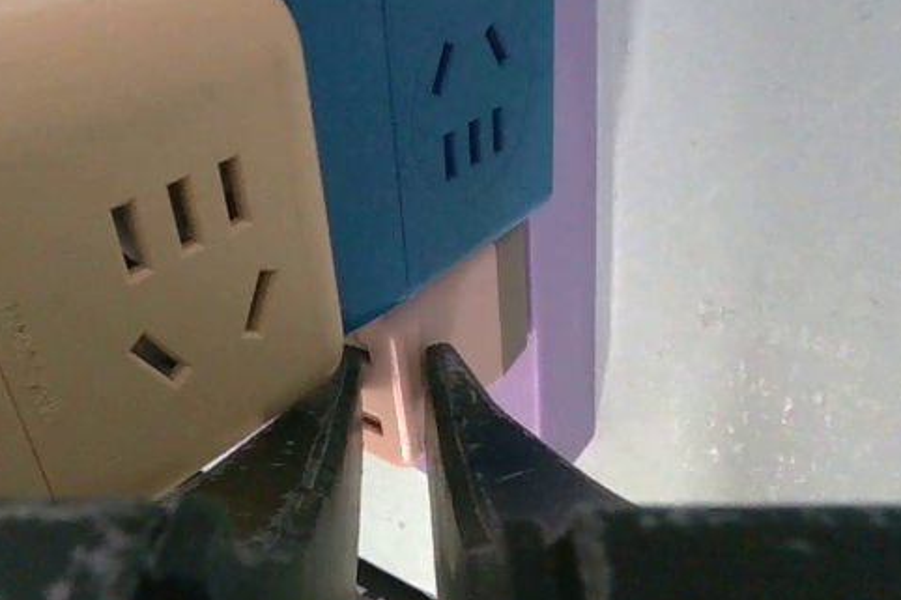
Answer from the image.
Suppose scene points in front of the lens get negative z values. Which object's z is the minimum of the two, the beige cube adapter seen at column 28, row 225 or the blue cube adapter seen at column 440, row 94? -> the blue cube adapter
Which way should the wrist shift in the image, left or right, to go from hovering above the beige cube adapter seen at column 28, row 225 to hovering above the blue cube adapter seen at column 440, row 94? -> right
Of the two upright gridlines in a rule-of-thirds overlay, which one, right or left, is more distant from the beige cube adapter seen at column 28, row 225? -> right
